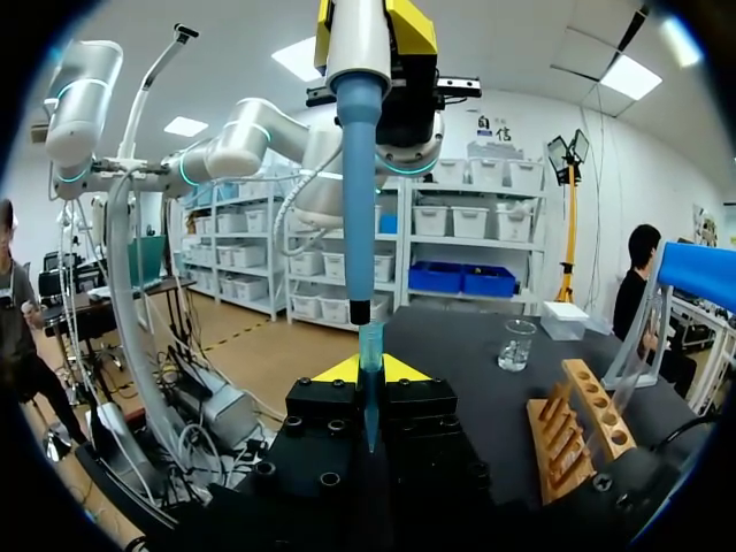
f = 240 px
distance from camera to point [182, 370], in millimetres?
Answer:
The camera is 648 millimetres from point [182, 370].
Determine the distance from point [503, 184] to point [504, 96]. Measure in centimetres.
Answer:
I get 124.3 centimetres.
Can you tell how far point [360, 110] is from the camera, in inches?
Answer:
Looks like 3.0 inches.
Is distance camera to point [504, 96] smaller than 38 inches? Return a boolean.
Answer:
False
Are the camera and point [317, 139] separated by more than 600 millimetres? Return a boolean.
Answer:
False
